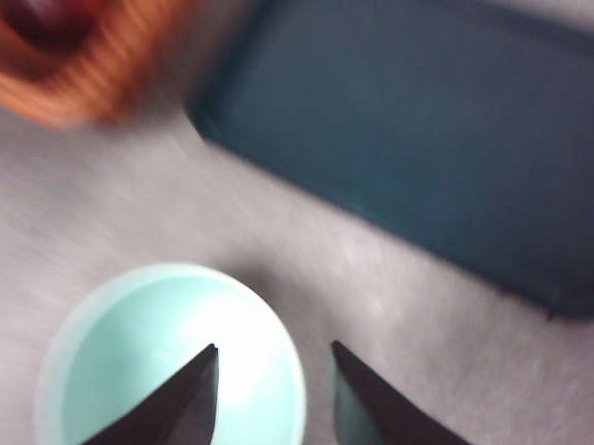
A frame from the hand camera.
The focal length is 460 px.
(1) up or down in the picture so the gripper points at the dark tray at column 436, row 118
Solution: Up
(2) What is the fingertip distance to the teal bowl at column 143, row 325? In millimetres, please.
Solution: 139 millimeters
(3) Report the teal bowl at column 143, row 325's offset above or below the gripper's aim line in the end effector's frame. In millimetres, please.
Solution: Down by 55 millimeters
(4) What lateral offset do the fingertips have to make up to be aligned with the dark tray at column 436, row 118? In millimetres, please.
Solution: Right by 96 millimeters
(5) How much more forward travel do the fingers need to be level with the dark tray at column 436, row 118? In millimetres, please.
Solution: 178 millimeters
